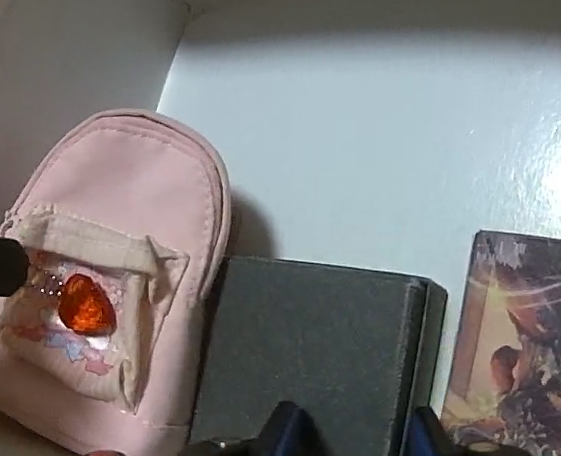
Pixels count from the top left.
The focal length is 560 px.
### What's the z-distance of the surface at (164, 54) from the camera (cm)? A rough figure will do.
I'd say 27 centimetres.

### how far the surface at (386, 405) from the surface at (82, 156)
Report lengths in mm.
Approximately 138 millimetres.

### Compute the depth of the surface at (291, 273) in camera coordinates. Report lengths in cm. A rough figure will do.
Its depth is about 17 centimetres.

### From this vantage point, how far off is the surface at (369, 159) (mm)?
The surface at (369, 159) sits about 210 millimetres away.

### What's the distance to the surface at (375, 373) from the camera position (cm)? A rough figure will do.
Around 15 centimetres.

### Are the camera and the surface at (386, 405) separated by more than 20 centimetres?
no

